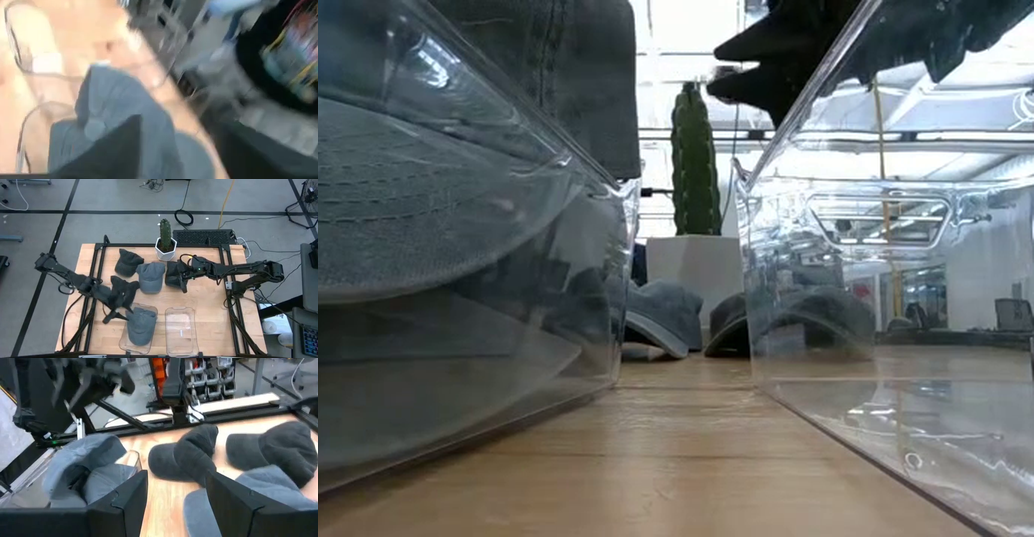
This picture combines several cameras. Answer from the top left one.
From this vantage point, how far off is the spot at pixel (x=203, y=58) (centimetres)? 83.3 cm or so.
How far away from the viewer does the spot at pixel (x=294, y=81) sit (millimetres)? 673 mm from the camera.
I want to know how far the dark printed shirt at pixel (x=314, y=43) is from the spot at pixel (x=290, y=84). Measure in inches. approx 5.2 in
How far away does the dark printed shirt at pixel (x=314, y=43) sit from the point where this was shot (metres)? Depth: 0.614 m.
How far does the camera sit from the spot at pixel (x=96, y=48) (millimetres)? Close to 486 mm.
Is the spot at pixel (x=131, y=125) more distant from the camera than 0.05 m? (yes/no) yes
